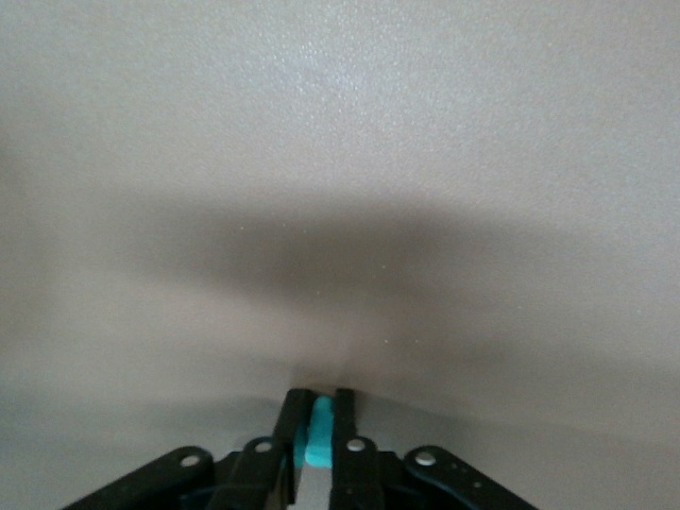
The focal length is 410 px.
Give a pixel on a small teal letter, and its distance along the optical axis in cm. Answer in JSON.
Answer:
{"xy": [319, 441], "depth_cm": 14.2}

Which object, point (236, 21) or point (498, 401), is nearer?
point (236, 21)

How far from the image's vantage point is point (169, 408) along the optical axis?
0.16 m

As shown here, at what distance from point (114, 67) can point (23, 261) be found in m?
0.08

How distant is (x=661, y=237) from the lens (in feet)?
0.45

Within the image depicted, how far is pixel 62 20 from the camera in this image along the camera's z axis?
127 millimetres

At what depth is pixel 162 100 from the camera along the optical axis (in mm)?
132

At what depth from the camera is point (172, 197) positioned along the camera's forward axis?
0.14 m

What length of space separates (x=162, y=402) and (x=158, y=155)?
9.3cm

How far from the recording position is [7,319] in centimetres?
15.2

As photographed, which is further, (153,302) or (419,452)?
(153,302)

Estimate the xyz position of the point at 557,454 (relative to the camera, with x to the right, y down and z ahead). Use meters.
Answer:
(0.083, 0.075, 0.158)

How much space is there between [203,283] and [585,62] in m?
0.14

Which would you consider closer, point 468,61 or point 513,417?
point 468,61

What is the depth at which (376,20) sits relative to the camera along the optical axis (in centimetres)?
12.4

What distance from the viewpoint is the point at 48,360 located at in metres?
0.16

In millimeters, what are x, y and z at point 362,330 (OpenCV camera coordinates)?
(7, 26, 149)

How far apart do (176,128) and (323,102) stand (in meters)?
0.05
